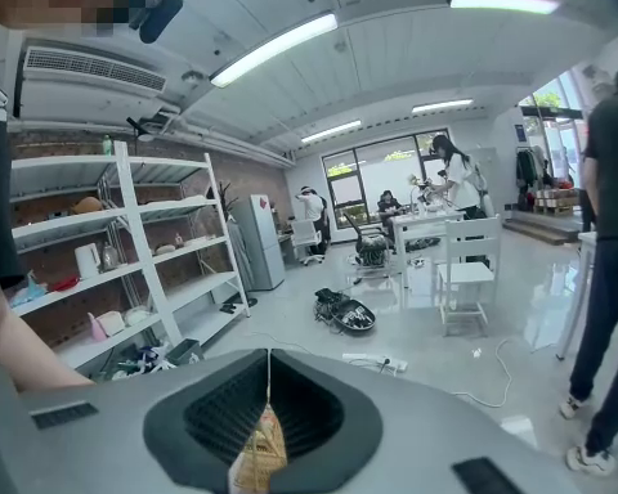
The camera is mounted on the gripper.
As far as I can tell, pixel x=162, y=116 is 1.68 metres from the camera.
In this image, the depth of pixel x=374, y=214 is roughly 4.92 metres.
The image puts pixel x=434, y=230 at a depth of 2.27 metres.
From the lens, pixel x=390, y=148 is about 4.38 metres away.
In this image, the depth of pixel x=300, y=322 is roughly 1.95 metres.
